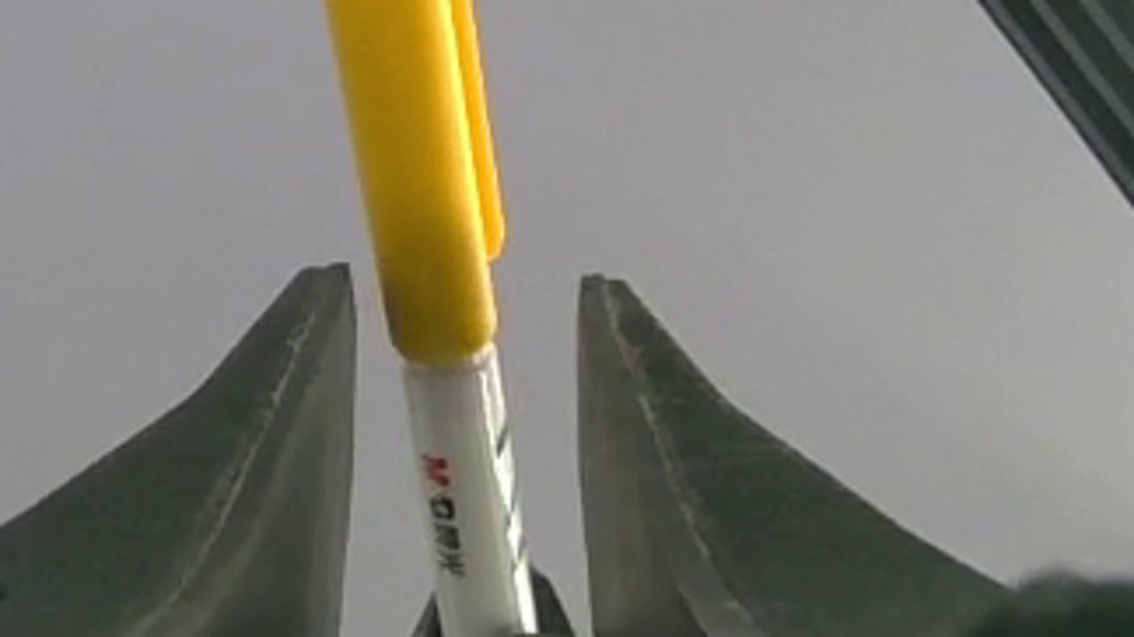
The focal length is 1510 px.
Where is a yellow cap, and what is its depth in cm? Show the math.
Location: (397, 5)
Opposite edges: (359, 164), (486, 139)
Size in the image = sqrt((486 - 359)^2 + (164 - 139)^2) = 129 px
Real size ≈ 1.2 cm
Distance = focal length * real size / size in the image = 1510 * 1.2 / 129 = 14.0 cm
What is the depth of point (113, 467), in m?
0.093
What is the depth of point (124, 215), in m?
0.891
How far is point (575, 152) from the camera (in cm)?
91.2
